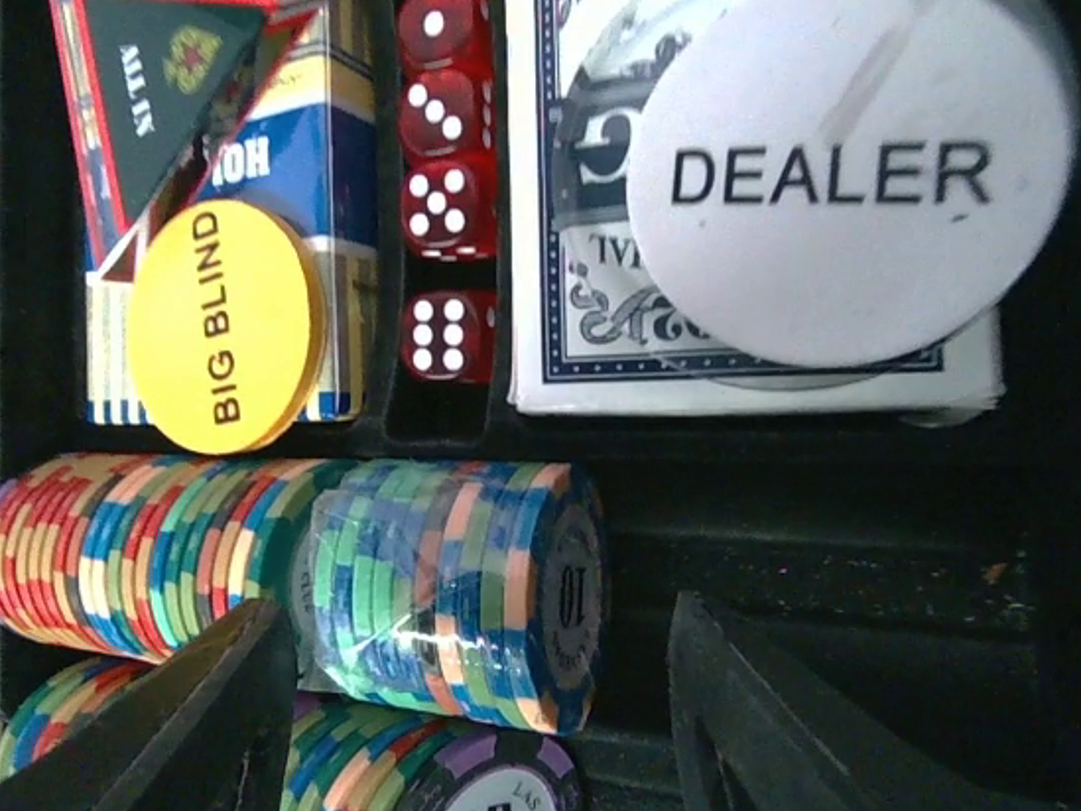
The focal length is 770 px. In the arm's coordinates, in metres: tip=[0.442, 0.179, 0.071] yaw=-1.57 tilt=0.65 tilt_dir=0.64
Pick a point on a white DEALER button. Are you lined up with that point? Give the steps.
White DEALER button: at (855, 144)
Spot straight below the gripper: (505, 627)
Gap right in the image ~ 0.044 m
Gap up in the image ~ 0.059 m
Image right, in the arm's axes = (cos(yaw), sin(yaw)) = (cos(-1.57), sin(-1.57)) = (0.001, -1.000)
Image up, in the arm's axes = (-sin(yaw), cos(yaw)) = (1.000, 0.001)
Move = gap right * image right + gap up * image up = 0.044 * (0.001, -1.000) + 0.059 * (1.000, 0.001) = (0.059, -0.044) m
Target = tip + move = (0.442, 0.179) + (0.059, -0.044) = (0.501, 0.135) m
Distance to move = sqrt(0.059**2 + (-0.044)**2) = 0.074 m
Lined up (within 0.02 m)? 0.074 >= 0.02, so no
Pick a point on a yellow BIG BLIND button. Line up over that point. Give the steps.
Yellow BIG BLIND button: at (225, 331)
Spot straight below the gripper: (505, 627)
Gap right in the image ~ -0.059 m
Gap up in the image ~ 0.044 m
Image right, in the arm's axes = (cos(yaw), sin(yaw)) = (cos(-1.57), sin(-1.57)) = (0.001, -1.000)
Image up, in the arm's axes = (-sin(yaw), cos(yaw)) = (1.000, 0.001)
Move = gap right * image right + gap up * image up = -0.059 * (0.001, -1.000) + 0.044 * (1.000, 0.001) = (0.044, 0.059) m
Target = tip + move = (0.442, 0.179) + (0.044, 0.059) = (0.486, 0.238) m
Distance to move = sqrt(0.044**2 + 0.059**2) = 0.074 m
Lined up already (within 0.02 m)? 0.074 >= 0.02, so no
